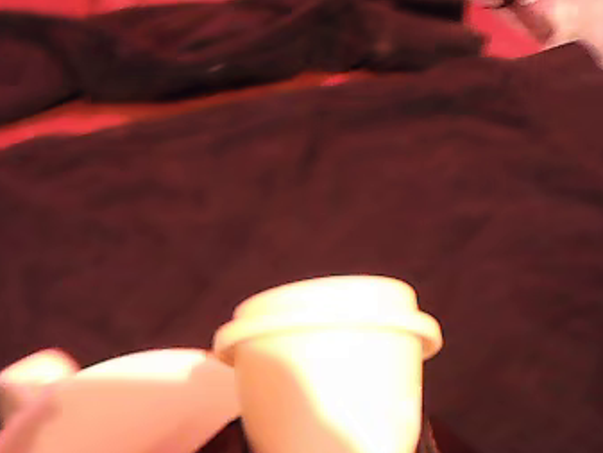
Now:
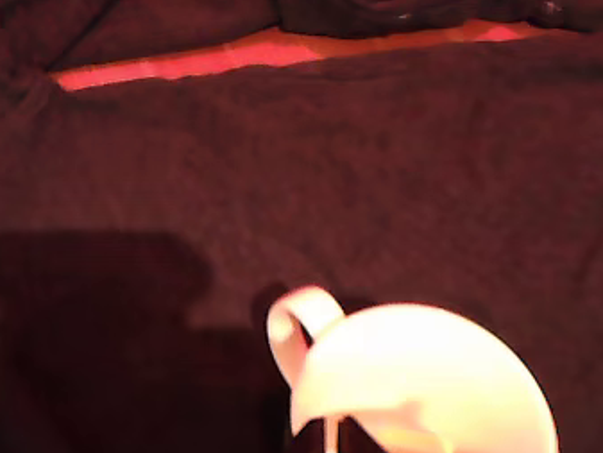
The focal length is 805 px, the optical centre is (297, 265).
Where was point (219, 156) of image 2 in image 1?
out of view
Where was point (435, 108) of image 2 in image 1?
[260, 158]
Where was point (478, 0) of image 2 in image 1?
[302, 48]
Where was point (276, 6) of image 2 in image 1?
[72, 75]
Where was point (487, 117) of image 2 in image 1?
[320, 161]
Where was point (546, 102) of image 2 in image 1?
[387, 140]
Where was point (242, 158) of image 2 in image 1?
[24, 234]
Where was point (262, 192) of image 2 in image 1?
[46, 268]
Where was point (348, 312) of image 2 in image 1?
hidden
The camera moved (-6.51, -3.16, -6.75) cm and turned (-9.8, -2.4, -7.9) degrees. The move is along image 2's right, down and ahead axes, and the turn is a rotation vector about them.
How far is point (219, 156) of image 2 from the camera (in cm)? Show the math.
In image 1: out of view, so can't triangulate
Estimated depth ≈ 39.7 cm
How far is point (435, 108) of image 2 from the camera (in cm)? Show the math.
In image 1: (260, 158)
Lens distortion: small
Without the rotation = (260, 158) rotated by (9.8, 2.4, 7.9) degrees = (318, 12)
Shift in x = 318 − 435 = -117 px
Pixels from centre = 318 − 297 = 21 px
Depth = (focal length × move right − pixels from centre × move ahead) ÷ shift = (805 × (-6.51) − 21 × (-6.75)) ÷ (-117) = (-5240.55 − (-141.75)) ÷ (-117) = -5098.8 ÷ (-117) = 43.6 cm
